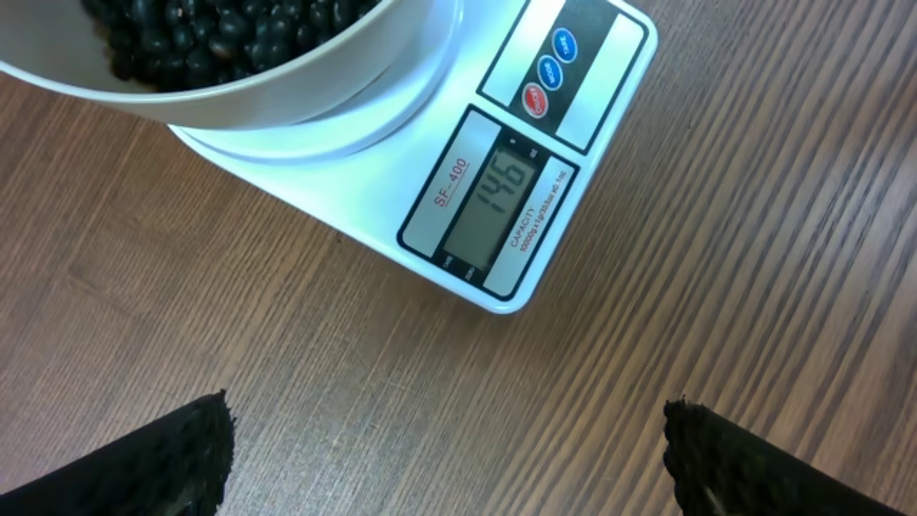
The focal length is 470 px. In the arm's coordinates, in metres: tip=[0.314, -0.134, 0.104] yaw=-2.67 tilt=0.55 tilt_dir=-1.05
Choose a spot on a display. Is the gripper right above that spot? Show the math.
Display: at (479, 230)
Going straight down, the gripper lands at: (465, 357)
Gap right in the image ≈ 0.006 m
Gap up in the image ≈ 0.056 m
Image right, in the arm's axes = (cos(yaw), sin(yaw)) = (cos(-2.67), sin(-2.67)) = (-0.891, -0.454)
Image up, in the arm's axes = (-sin(yaw), cos(yaw)) = (0.454, -0.891)
Move = gap right × image right + gap up × image up = 0.006 × (-0.891, -0.454) + 0.056 × (0.454, -0.891) = (0.020, -0.053) m
New position = tip + move = (0.314, -0.134) + (0.020, -0.053) = (0.334, -0.187) m
Distance to move = √(0.020² + (-0.053)²) = 0.057 m
Lined up (within 0.02 m)? 0.057 ≥ 0.02, so no
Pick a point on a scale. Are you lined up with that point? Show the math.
Scale: at (444, 166)
Going straight down, the gripper lands at: (465, 357)
Gap right in the image ≈ -0.009 m
Gap up in the image ≈ 0.082 m
Image right, in the arm's axes = (cos(yaw), sin(yaw)) = (cos(-2.67), sin(-2.67)) = (-0.891, -0.454)
Image up, in the arm's axes = (-sin(yaw), cos(yaw)) = (0.454, -0.891)
Move = gap right × image right + gap up × image up = -0.009 × (-0.891, -0.454) + 0.082 × (0.454, -0.891) = (0.045, -0.069) m
New position = tip + move = (0.314, -0.134) + (0.045, -0.069) = (0.359, -0.203) m
Distance to move = √(0.045² + (-0.069)²) = 0.082 m
Lined up (within 0.02 m)? 0.082 ≥ 0.02, so no
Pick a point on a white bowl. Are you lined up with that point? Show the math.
White bowl: at (52, 45)
Going straight down, the gripper lands at: (465, 357)
Gap right in the image ≈ -0.134 m
Gap up in the image ≈ 0.107 m
Image right, in the arm's axes = (cos(yaw), sin(yaw)) = (cos(-2.67), sin(-2.67)) = (-0.891, -0.454)
Image up, in the arm's axes = (-sin(yaw), cos(yaw)) = (0.454, -0.891)
Move = gap right × image right + gap up × image up = -0.134 × (-0.891, -0.454) + 0.107 × (0.454, -0.891) = (0.168, -0.035) m
New position = tip + move = (0.314, -0.134) + (0.168, -0.035) = (0.482, -0.169) m
Distance to move = √(0.168² + (-0.035)²) = 0.172 m
Lined up (within 0.02 m)? 0.172 ≥ 0.02, so no
